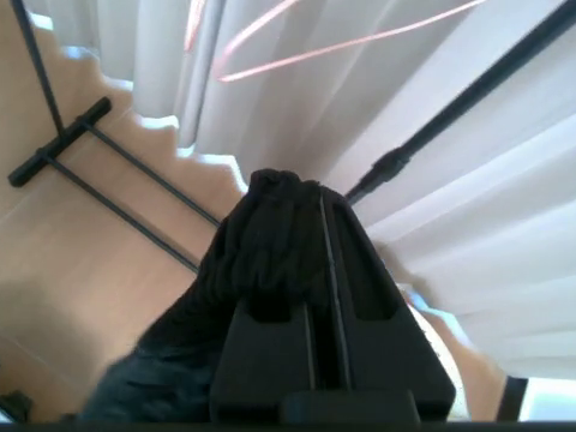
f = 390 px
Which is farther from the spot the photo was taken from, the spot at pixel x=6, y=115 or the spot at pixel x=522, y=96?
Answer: the spot at pixel x=6, y=115
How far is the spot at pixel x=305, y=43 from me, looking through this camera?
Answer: ~789 millimetres
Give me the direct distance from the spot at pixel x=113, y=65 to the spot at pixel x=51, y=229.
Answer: ~525 millimetres
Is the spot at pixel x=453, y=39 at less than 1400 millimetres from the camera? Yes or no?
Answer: yes
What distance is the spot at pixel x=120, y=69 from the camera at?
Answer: ~1179 millimetres
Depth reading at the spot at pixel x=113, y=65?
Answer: ~1160 millimetres
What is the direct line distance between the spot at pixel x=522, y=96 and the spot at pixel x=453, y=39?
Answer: ~150 millimetres
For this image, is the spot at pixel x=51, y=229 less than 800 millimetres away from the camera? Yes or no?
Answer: no
